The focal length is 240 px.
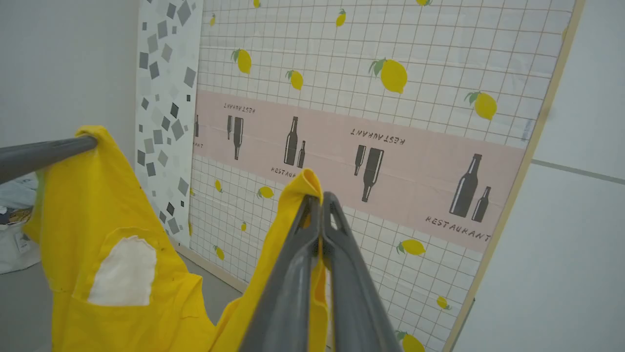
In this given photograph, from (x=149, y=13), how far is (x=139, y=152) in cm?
74.3

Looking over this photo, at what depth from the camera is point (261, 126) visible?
963mm

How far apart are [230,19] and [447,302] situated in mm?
1277

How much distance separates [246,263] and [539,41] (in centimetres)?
125.5

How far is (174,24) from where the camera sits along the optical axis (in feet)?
3.62

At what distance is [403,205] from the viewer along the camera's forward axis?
0.75m

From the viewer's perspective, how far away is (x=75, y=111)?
1151 millimetres

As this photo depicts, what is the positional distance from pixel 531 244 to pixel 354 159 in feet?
1.82

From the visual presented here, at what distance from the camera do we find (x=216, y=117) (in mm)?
1068

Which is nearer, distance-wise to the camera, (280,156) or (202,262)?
(280,156)

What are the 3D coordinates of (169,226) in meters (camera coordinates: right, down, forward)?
(-0.821, 0.299, 1.375)

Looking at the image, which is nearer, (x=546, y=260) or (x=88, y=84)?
(x=546, y=260)

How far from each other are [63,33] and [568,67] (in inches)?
72.37

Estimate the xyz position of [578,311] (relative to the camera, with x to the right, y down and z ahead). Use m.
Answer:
(0.775, 0.397, 0.650)

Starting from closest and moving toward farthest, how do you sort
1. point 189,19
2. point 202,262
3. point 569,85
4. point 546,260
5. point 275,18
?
point 569,85, point 546,260, point 275,18, point 189,19, point 202,262

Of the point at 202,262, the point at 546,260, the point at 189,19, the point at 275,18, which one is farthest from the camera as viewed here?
the point at 202,262

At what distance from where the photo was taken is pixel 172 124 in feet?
3.99

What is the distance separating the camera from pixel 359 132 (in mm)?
786

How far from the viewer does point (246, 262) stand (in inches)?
43.79

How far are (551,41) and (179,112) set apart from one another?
1.38 meters

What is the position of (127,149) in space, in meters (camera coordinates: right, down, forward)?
(-1.056, -0.141, 1.358)

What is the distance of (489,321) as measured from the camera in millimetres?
711
